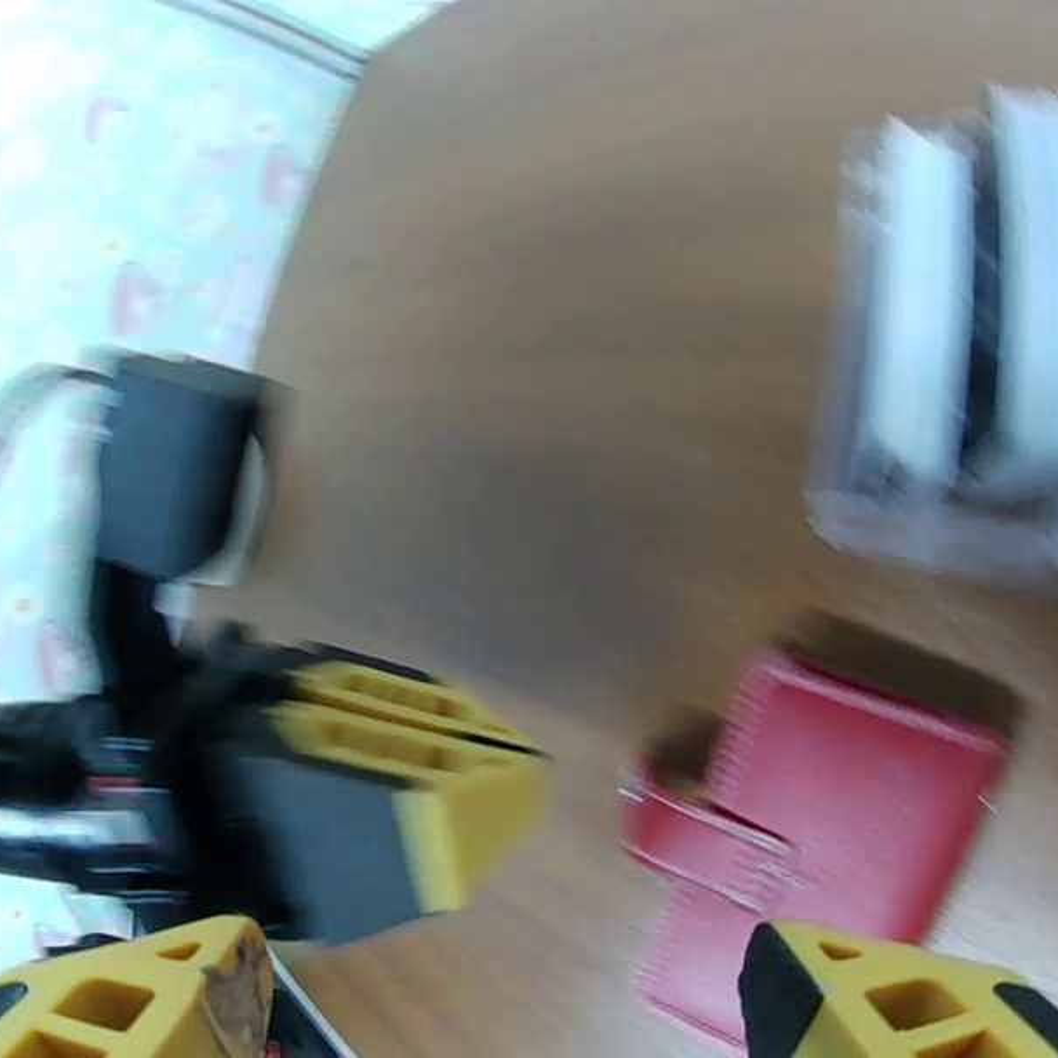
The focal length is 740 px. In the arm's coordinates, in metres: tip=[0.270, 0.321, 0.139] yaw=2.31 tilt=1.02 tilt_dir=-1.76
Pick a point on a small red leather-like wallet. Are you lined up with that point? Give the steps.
Small red leather-like wallet: pixel (837, 810)
Going straight down, the gripper lands at: (850, 844)
Error right in the image ≈ -0.003 m
Error up in the image ≈ 0.010 m
Image right, in the arm's axes = (cos(yaw), sin(yaw)) = (cos(2.31), sin(2.31)) = (-0.674, 0.739)
Image up, in the arm's axes = (-sin(yaw), cos(yaw)) = (-0.739, -0.674)
Move = error right × image right + error up × image up = -0.003 × (-0.674, 0.739) + 0.010 × (-0.739, -0.674) = (-0.005, -0.009) m
Target = tip + move = (0.270, 0.321) + (-0.005, -0.009) = (0.265, 0.312) m
Length of the move = √((-0.005)² + (-0.009)²) = 0.010 m
Lined up (within 0.02 m)? 0.010 < 0.02, so yes
